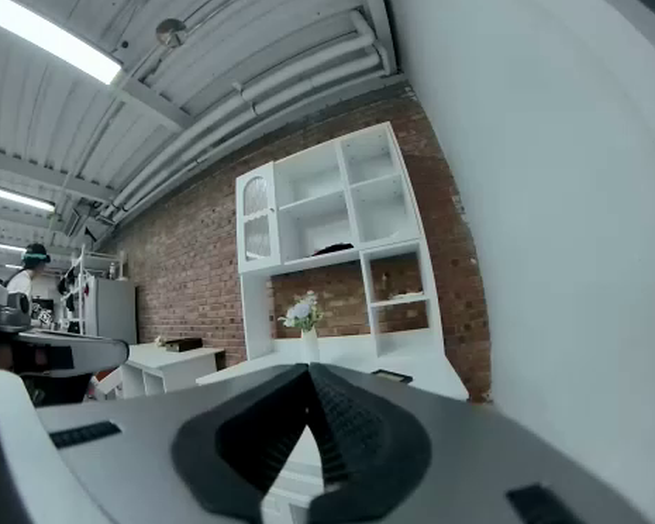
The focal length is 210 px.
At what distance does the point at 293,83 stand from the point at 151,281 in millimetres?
2520

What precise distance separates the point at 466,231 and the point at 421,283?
384 mm

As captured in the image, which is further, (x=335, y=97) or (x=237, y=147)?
(x=237, y=147)

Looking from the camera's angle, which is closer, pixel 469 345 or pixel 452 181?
pixel 469 345

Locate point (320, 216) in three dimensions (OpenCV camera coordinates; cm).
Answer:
(-4.2, -28.6, 130.6)

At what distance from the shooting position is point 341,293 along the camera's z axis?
126.8cm

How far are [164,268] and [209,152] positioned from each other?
4.365 feet

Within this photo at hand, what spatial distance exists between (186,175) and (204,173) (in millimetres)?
329

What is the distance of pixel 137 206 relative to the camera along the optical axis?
210.7 centimetres

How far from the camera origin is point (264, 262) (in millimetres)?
1107

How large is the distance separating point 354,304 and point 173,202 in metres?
2.285

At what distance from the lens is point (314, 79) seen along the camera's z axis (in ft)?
3.924

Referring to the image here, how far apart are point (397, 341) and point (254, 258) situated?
2.903 ft

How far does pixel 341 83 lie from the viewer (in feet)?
4.208

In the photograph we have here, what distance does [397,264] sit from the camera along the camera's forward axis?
1171 millimetres

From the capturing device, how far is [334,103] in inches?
58.22

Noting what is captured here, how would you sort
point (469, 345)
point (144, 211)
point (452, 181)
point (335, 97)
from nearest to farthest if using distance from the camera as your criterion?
point (469, 345)
point (452, 181)
point (335, 97)
point (144, 211)

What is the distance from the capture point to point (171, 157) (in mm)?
1726

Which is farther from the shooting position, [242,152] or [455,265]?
[242,152]

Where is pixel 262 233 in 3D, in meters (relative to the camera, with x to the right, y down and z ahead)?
(-0.361, -0.162, 1.145)

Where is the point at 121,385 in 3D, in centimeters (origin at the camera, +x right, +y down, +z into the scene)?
(-173.2, 108.7, 119.2)

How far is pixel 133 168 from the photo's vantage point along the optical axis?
1971mm

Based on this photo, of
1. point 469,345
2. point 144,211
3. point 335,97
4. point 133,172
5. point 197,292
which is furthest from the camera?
point 144,211
